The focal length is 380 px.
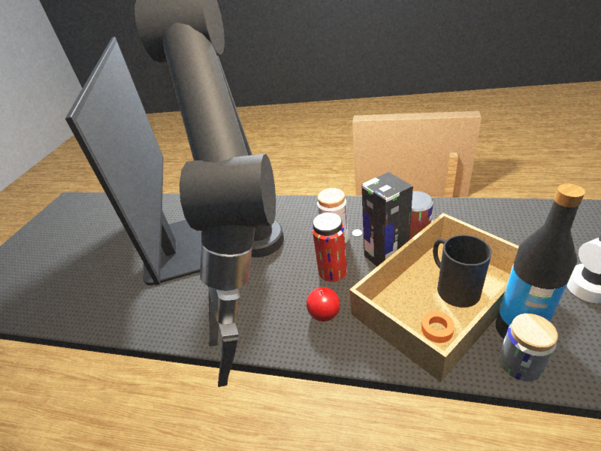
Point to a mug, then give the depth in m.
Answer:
[459,276], 0.685 m

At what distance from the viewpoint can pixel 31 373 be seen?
1803mm

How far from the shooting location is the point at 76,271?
969mm

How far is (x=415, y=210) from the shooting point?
2.667 feet

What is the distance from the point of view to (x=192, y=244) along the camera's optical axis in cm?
97.7

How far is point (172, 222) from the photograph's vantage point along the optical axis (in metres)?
1.083

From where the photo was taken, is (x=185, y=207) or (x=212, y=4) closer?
(x=185, y=207)

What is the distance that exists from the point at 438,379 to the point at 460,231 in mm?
331

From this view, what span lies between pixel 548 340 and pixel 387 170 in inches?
76.03

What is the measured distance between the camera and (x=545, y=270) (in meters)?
0.545

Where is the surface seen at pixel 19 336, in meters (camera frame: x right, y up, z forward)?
(-0.612, -0.242, 0.831)

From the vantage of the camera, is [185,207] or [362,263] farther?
[362,263]

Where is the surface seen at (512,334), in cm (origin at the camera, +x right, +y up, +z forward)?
(32.4, -16.6, 58.2)

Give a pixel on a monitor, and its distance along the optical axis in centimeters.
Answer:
[131,167], 72.6 centimeters

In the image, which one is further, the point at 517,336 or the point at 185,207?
the point at 517,336

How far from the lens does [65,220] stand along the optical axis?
1163 mm

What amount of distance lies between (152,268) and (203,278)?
217 millimetres

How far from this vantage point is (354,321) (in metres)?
0.744

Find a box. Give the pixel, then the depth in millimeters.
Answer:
[385, 216], 733 millimeters

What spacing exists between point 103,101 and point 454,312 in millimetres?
741
